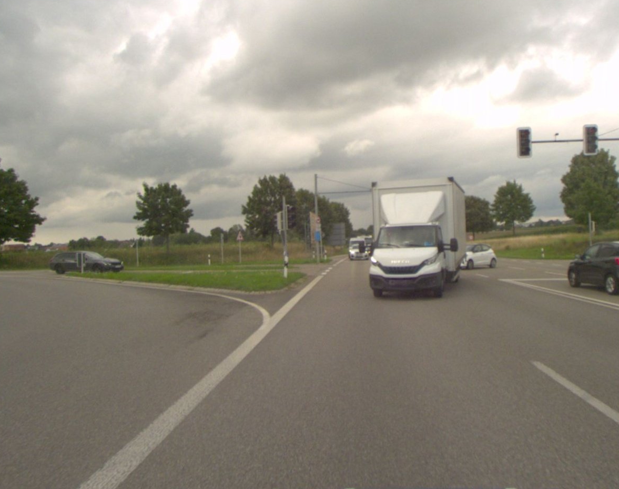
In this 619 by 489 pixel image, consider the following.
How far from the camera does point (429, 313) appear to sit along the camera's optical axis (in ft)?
35.9

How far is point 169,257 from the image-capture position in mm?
52326

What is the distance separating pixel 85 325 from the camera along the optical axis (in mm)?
11324

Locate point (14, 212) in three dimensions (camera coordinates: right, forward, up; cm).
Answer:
(-2741, 4785, 296)

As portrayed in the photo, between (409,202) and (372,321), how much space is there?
618cm

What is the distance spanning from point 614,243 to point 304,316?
40.9 meters

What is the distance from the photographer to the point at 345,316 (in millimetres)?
10971

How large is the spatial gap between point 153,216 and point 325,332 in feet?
156

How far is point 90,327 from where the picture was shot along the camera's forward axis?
11.0 meters

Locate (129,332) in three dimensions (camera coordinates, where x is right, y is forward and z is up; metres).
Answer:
(-3.58, 10.07, -1.79)

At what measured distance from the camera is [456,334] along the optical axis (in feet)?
27.7

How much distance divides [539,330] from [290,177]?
58.9 m

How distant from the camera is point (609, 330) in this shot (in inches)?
321

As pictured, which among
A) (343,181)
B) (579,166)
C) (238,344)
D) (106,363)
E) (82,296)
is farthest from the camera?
(579,166)

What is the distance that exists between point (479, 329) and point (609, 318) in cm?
314

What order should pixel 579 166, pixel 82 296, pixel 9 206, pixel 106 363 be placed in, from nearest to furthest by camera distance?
pixel 106 363
pixel 82 296
pixel 9 206
pixel 579 166

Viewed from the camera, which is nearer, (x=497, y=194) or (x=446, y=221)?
(x=446, y=221)

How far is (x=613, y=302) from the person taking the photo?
1173 cm

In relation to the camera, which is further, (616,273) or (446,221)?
(446,221)

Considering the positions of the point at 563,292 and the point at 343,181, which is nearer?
the point at 563,292

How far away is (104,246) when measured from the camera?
5222 cm

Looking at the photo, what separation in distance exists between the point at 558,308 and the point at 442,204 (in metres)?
5.03

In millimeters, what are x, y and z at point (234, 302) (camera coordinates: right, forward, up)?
(-2143, 14421, -1728)
